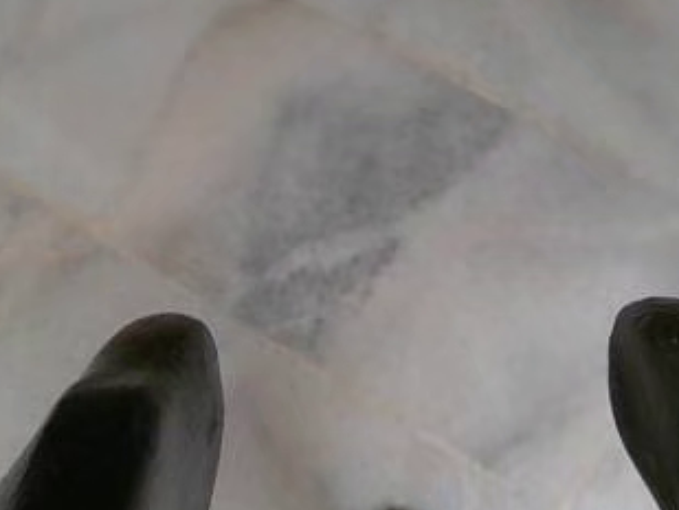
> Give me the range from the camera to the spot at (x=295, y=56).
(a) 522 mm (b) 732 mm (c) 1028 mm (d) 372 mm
b
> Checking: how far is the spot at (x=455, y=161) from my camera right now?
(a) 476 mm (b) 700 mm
b
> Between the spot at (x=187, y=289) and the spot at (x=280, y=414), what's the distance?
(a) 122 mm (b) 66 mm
a
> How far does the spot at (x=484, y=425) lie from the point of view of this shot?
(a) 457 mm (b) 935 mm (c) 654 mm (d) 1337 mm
c
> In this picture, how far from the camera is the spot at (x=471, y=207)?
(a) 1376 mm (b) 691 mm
b
